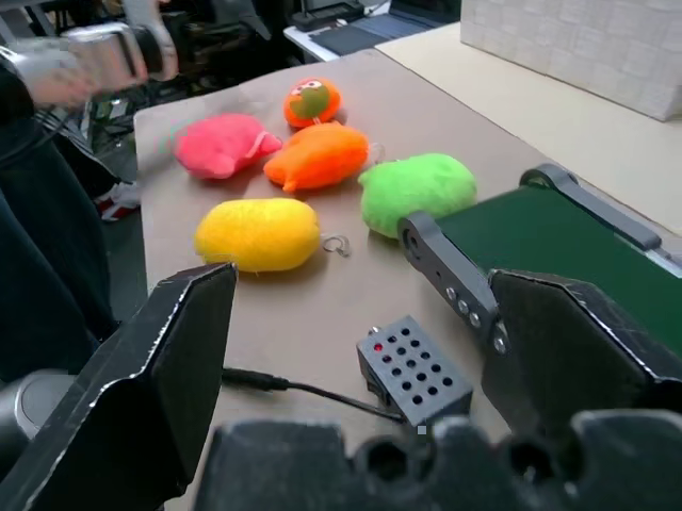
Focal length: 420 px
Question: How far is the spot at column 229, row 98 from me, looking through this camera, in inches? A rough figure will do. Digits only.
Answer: 24

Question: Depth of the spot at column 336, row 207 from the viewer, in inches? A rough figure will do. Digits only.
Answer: 15

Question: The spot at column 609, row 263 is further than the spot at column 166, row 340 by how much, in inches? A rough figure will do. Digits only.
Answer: 6

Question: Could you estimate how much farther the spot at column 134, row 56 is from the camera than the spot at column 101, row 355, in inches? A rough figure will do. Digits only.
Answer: 16

